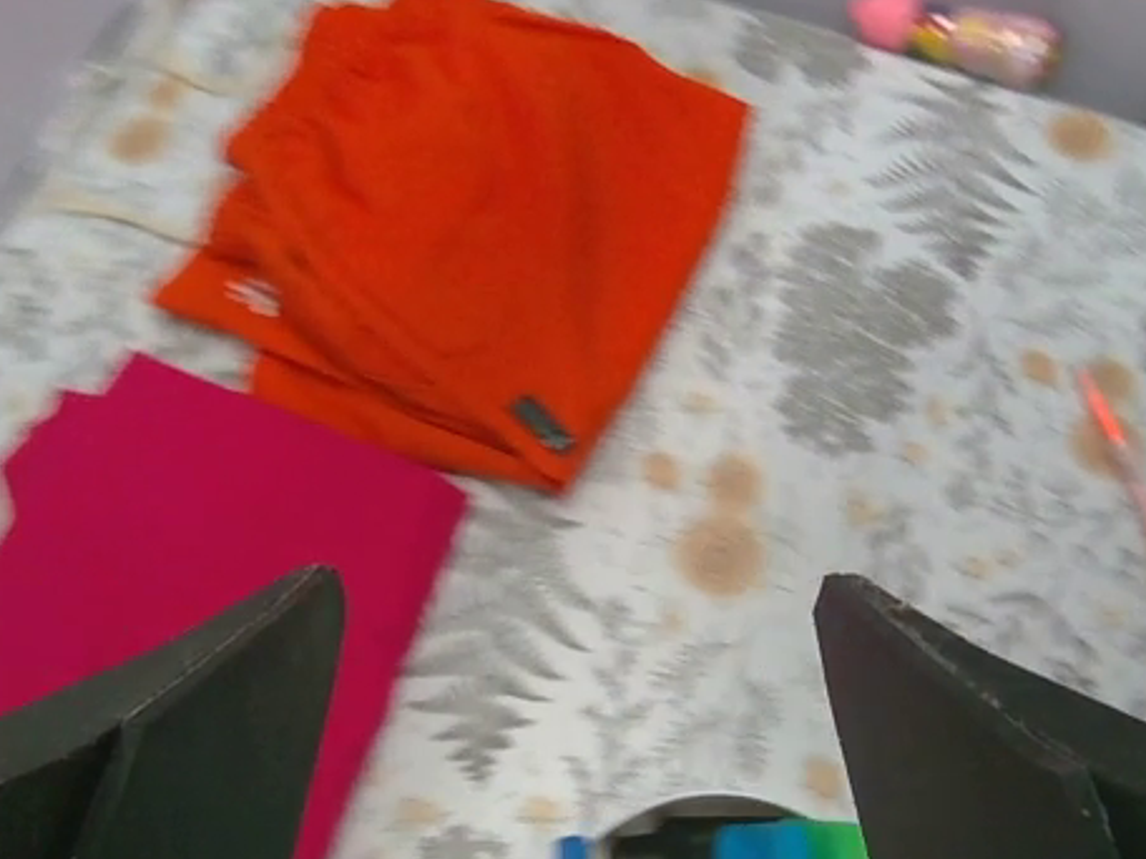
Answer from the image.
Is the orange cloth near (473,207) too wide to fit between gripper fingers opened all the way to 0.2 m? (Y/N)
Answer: Y
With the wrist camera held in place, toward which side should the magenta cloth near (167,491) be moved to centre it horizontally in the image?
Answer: right
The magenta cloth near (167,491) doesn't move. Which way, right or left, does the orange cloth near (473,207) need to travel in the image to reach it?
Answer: left
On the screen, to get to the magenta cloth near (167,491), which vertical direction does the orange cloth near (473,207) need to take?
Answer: down
